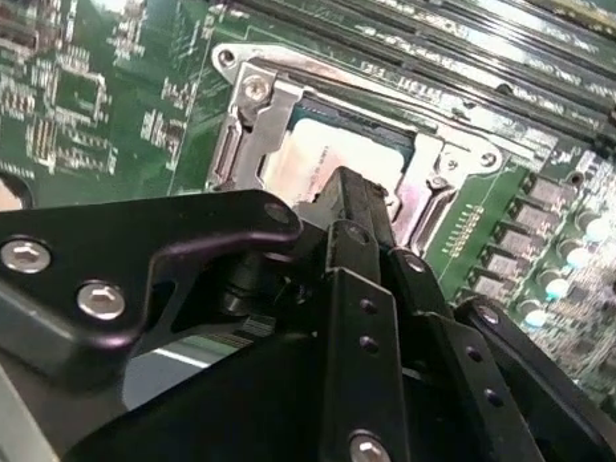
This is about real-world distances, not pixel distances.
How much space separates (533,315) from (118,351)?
6.85 inches

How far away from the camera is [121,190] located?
197mm

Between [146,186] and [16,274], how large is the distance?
5.18 inches

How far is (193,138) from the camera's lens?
186 millimetres

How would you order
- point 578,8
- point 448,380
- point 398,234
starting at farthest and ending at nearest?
point 398,234, point 578,8, point 448,380

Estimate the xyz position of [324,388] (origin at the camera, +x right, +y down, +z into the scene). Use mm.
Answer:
(2, 21, 70)

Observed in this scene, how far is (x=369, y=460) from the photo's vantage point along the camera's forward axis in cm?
6.2

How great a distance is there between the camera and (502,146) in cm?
18.0

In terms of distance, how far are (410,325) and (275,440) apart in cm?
4.5

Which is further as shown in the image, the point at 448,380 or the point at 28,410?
the point at 448,380

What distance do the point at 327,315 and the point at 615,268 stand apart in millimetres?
160

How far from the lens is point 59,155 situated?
19.3 centimetres

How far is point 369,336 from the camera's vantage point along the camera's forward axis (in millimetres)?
84

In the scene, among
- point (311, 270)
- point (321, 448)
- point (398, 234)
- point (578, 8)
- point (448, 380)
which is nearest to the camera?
point (321, 448)

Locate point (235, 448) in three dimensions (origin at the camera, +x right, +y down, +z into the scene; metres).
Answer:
(-0.009, 0.027, 0.064)

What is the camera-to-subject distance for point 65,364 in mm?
67

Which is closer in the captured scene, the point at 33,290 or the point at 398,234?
the point at 33,290

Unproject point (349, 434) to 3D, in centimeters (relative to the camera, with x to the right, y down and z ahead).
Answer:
(0.5, 2.5, 6.4)

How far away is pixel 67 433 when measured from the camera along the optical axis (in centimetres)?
6.4

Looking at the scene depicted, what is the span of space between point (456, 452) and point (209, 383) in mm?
38

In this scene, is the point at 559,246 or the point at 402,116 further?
the point at 559,246

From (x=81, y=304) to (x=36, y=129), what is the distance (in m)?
0.146

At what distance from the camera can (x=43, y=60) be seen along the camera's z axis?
6.99 inches
